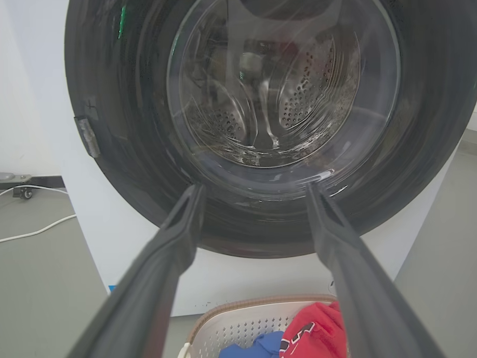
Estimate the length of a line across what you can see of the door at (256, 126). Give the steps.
True size ≈ 48.5 cm
Edges: (77, 126), (466, 126)
Apparent size = 466 - 77 = 389 px
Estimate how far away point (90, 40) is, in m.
0.245
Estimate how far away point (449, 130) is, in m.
0.342
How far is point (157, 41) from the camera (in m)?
0.277
